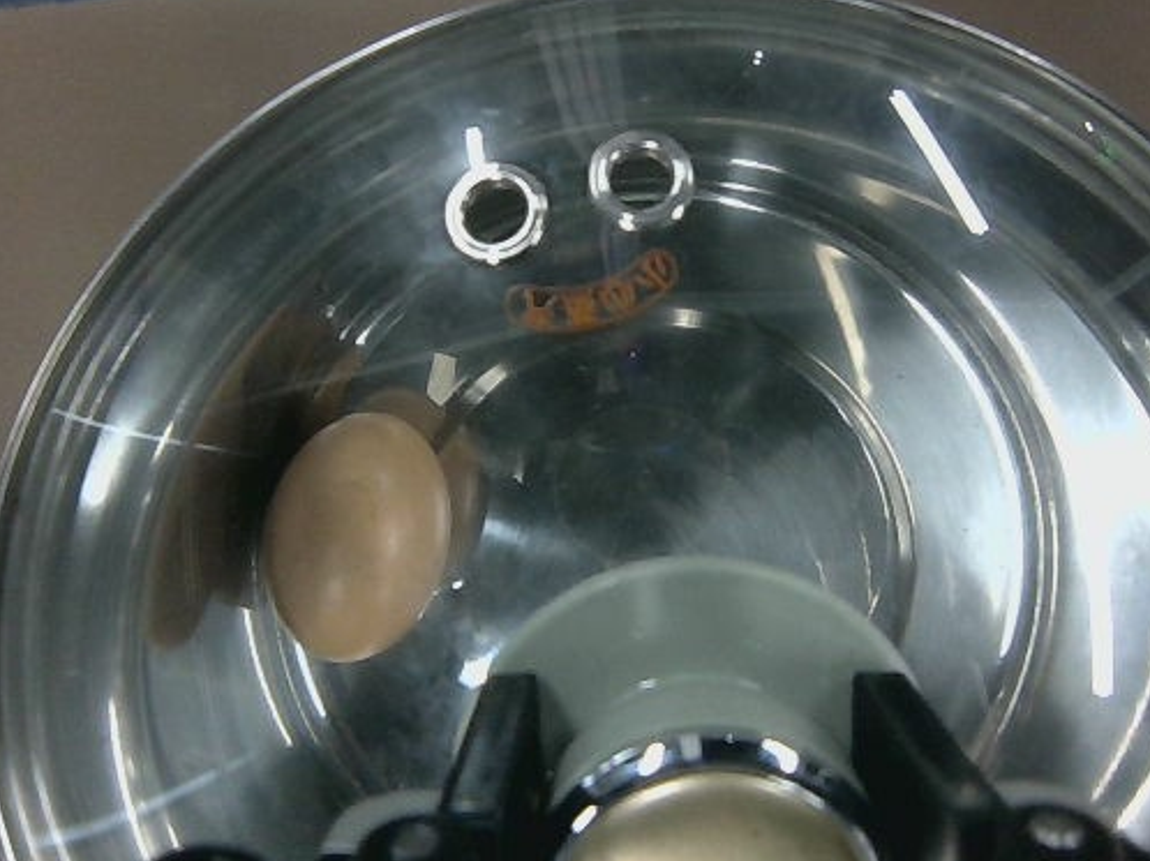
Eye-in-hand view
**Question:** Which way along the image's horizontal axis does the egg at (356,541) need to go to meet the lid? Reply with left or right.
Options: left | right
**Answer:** right

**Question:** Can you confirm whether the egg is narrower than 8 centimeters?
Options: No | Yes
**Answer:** Yes

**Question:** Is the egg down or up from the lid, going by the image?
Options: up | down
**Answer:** down

